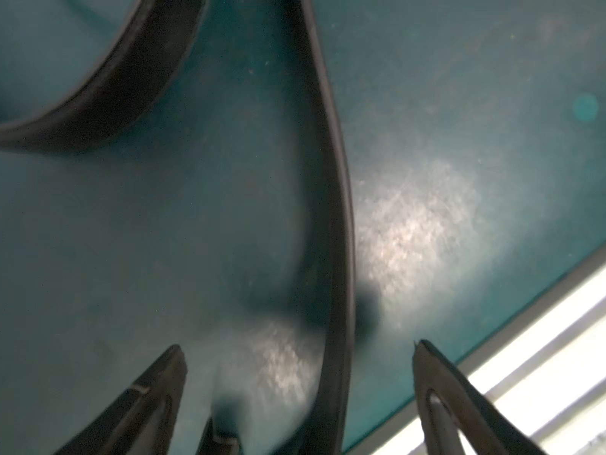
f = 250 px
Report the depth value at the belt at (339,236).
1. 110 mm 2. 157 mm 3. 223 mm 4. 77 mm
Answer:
1
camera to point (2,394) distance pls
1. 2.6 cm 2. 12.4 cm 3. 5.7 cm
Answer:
2
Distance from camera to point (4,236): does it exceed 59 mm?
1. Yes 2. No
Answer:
1
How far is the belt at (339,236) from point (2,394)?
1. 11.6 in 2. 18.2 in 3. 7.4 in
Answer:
3
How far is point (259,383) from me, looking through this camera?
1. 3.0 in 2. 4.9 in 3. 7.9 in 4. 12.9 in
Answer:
2
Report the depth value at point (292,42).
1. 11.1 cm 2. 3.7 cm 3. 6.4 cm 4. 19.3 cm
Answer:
1
